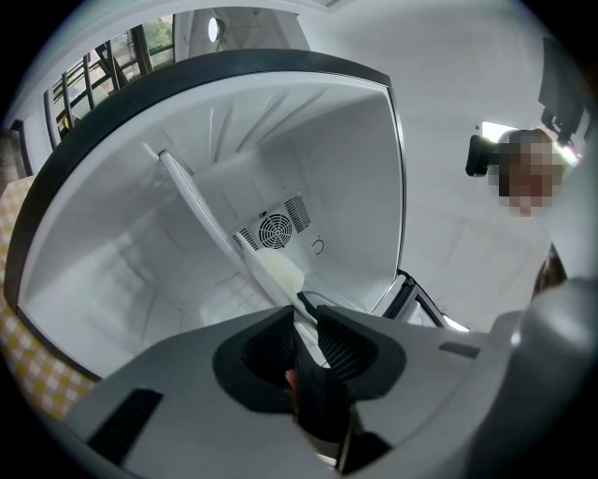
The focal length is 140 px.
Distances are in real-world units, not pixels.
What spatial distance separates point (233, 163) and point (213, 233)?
7.55 inches

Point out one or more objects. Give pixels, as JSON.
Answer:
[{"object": "plate", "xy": [278, 272]}]

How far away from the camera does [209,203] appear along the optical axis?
221 mm

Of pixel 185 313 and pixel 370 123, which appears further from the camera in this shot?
pixel 185 313

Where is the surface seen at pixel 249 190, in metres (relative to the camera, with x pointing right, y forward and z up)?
(-0.100, 0.256, 0.094)

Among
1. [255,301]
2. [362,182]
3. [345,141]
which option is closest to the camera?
[345,141]

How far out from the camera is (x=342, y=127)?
7.16 inches

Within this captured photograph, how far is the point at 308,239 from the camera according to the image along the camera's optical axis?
0.382 m

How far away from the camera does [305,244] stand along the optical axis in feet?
1.244

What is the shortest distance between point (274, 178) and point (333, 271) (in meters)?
0.282

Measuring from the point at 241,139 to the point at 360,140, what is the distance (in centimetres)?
16.7

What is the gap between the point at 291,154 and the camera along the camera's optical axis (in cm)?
28.1

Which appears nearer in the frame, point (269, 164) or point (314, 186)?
point (269, 164)

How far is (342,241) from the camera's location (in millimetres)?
371

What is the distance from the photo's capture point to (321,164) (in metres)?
0.264

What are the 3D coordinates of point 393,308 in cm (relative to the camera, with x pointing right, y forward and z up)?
(20.0, 25.4, -14.9)

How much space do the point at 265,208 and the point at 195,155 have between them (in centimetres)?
18.4

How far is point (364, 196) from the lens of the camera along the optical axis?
241 mm
